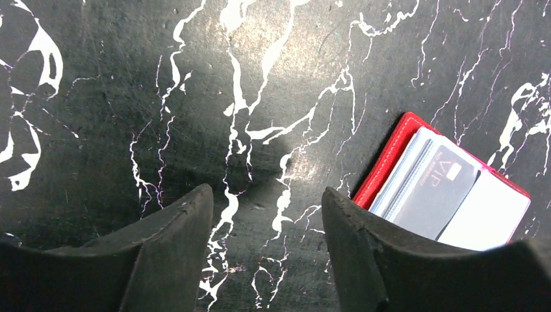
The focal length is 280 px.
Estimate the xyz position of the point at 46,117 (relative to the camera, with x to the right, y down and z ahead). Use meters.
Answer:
(-0.106, -0.019, 0.132)

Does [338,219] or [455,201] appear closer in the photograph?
[338,219]

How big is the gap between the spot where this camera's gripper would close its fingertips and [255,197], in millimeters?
25

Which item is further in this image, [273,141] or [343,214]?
[273,141]

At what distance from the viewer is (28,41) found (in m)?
0.12

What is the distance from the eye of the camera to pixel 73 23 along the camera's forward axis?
12.4 centimetres

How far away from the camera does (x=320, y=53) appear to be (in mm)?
157

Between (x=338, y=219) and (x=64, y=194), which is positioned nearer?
(x=338, y=219)

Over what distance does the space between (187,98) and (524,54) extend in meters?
0.23

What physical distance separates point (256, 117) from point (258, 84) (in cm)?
1.8

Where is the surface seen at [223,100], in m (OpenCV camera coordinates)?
(-0.025, -0.031, 0.151)

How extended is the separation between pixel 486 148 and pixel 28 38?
28.8cm

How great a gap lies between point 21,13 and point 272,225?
163 millimetres

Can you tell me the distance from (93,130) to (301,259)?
15.0 cm

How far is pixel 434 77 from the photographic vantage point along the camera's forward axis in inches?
7.13

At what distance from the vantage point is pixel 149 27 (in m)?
0.13

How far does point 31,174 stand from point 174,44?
0.313 feet

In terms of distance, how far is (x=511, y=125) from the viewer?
21.1 centimetres

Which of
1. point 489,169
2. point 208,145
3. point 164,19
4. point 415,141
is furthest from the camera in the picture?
point 489,169

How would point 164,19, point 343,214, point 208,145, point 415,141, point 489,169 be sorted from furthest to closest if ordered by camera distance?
point 489,169 → point 415,141 → point 208,145 → point 164,19 → point 343,214

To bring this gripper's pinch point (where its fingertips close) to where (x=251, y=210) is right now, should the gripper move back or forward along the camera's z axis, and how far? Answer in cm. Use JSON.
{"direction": "forward", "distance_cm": 2.5}

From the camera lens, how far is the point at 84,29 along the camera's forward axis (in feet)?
0.41

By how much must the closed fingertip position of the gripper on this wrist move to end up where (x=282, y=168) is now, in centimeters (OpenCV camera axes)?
(1.0, -1.2, 2.2)

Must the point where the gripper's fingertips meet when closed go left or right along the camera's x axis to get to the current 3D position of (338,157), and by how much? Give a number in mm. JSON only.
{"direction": "right", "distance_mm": 46}

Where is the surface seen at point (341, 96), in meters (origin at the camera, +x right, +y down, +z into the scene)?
(0.043, -0.037, 0.168)

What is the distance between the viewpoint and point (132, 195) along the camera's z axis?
0.501 feet

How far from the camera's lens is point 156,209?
159mm
